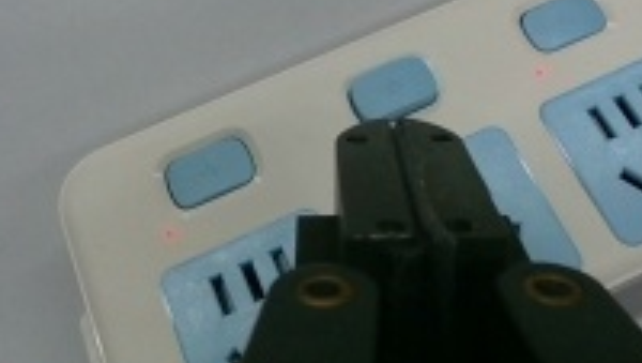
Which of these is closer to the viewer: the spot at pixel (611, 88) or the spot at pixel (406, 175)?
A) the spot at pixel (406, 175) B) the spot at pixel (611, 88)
A)

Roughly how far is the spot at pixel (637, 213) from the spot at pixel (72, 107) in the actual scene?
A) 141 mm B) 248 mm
A)

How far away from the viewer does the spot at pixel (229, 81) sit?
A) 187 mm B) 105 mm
A)

